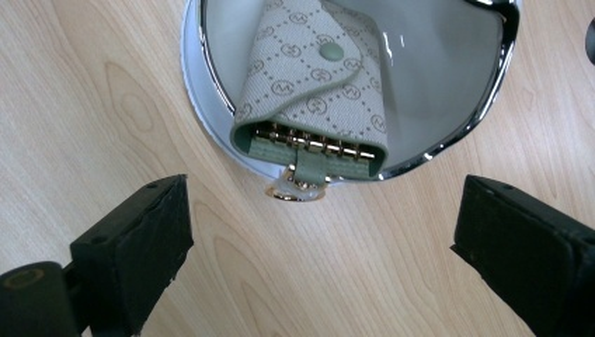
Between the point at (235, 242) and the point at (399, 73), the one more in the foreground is the point at (399, 73).
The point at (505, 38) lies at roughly twelve centimetres from the camera.
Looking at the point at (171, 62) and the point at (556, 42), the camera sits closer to the point at (171, 62).
